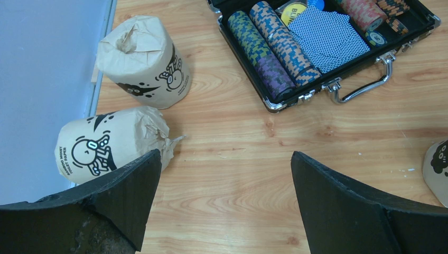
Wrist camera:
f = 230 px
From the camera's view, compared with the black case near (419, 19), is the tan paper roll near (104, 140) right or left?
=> left
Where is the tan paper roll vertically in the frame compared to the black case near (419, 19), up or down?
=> down
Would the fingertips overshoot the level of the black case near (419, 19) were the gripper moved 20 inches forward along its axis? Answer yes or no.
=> yes
